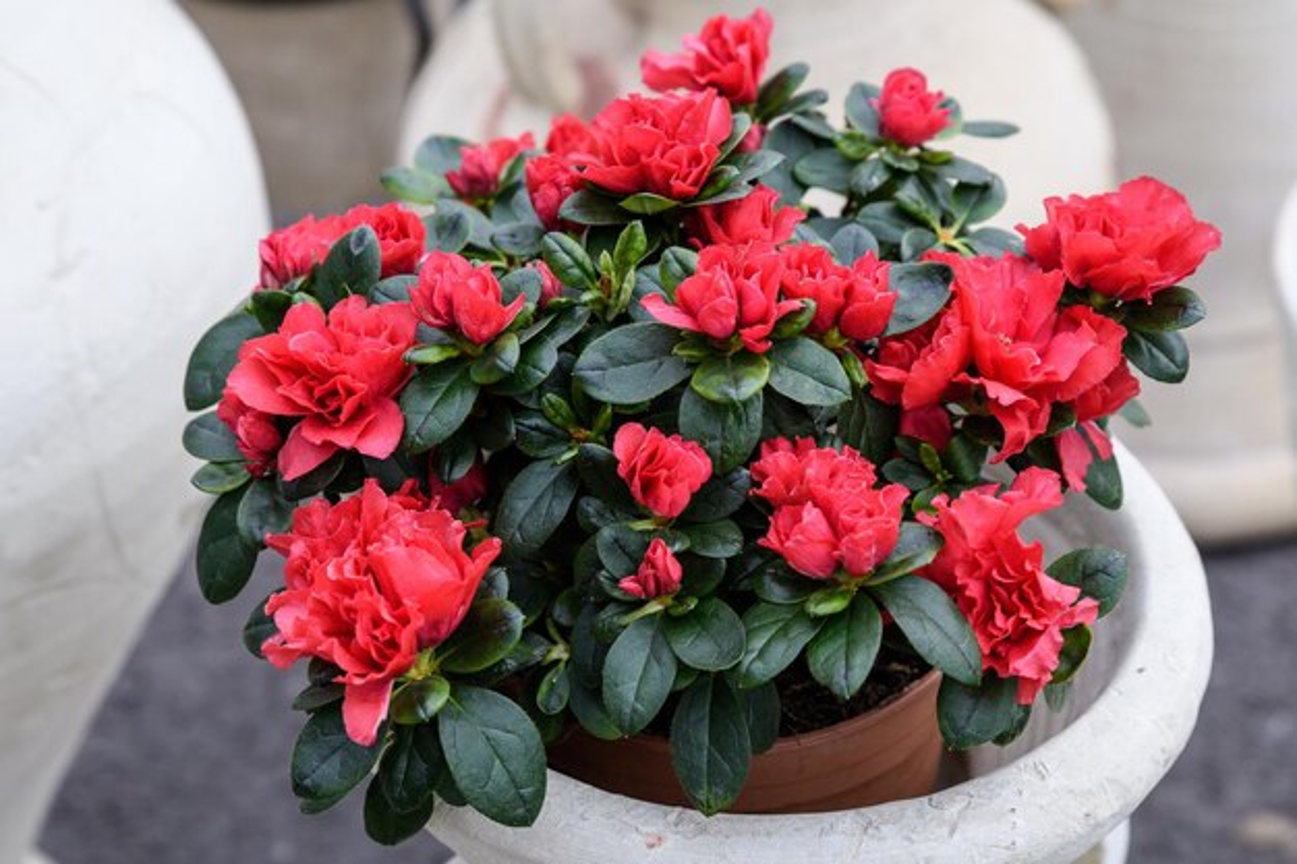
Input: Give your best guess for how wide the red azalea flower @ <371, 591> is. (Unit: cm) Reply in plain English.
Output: My estimate is 6.7 cm.
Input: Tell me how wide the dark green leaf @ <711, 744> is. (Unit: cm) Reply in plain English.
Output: I'd say 2.4 cm.
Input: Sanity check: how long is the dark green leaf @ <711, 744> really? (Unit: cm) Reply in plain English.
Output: Around 4.2 cm long.
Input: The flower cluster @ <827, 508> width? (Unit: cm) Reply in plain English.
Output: Around 4.8 cm across.
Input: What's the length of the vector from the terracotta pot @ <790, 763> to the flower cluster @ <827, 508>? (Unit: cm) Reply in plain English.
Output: roughly 10.9 cm
